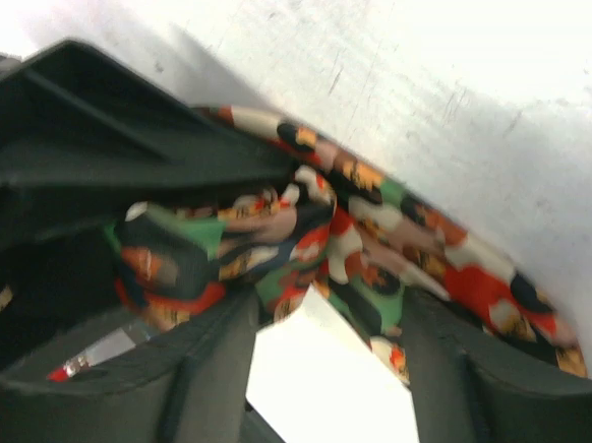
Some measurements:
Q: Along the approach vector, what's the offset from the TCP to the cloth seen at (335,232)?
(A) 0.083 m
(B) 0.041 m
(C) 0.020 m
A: C
